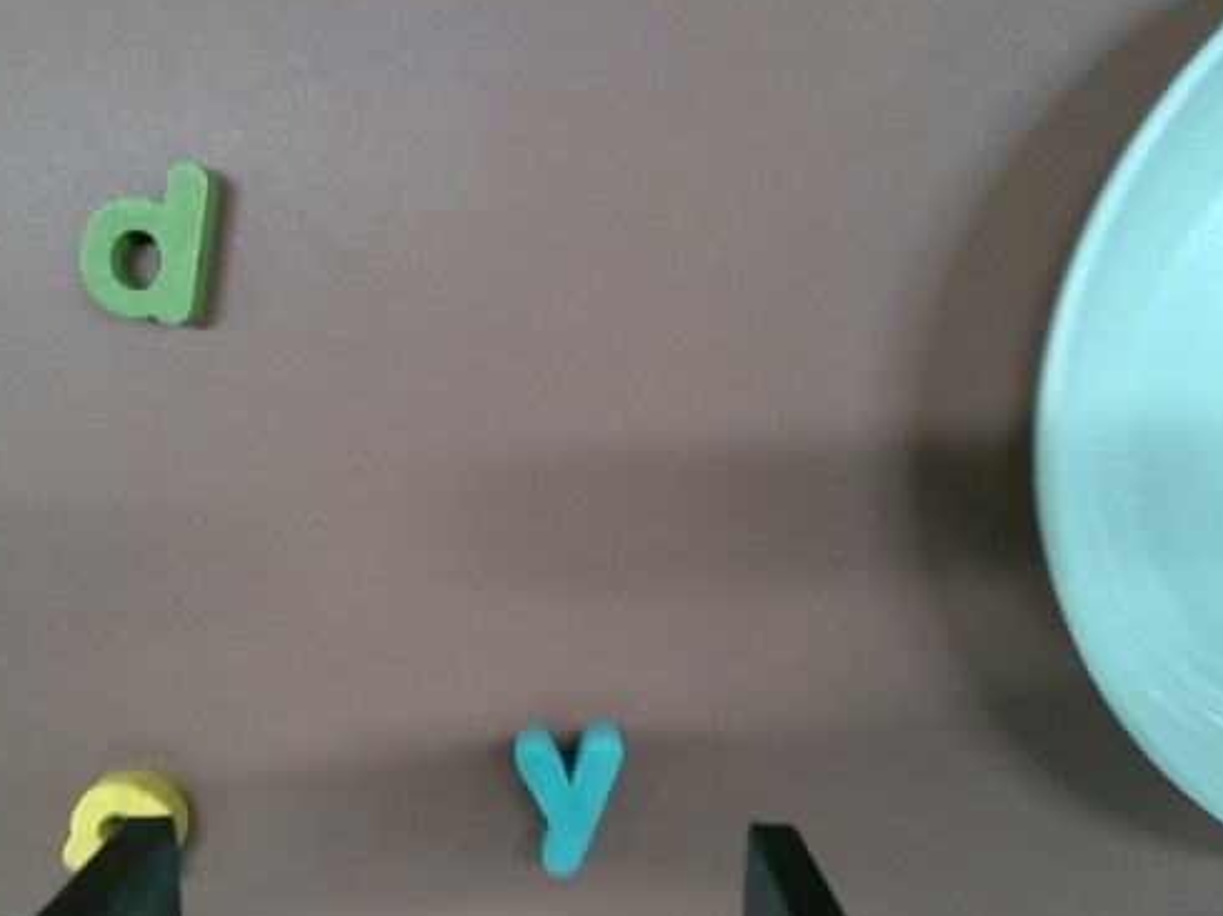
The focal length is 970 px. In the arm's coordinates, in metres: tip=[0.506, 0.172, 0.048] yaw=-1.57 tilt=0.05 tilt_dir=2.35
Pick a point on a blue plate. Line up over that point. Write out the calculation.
Blue plate: at (1186, 359)
Spot straight below the gripper: (492, 721)
Gap right in the image ≈ 0.143 m
Gap up in the image ≈ 0.080 m
Image right, in the arm's axes = (cos(yaw), sin(yaw)) = (cos(-1.57), sin(-1.57)) = (0.001, -1.000)
Image up, in the arm's axes = (-sin(yaw), cos(yaw)) = (1.000, 0.001)
Move = gap right × image right + gap up × image up = 0.143 × (0.001, -1.000) + 0.080 × (1.000, 0.001) = (0.080, -0.143) m
Target = tip + move = (0.506, 0.172) + (0.080, -0.143) = (0.586, 0.029) m
Length of the move = √(0.080² + (-0.143)²) = 0.164 m
Already lined up (within 0.02 m)? 0.164 ≥ 0.02, so no
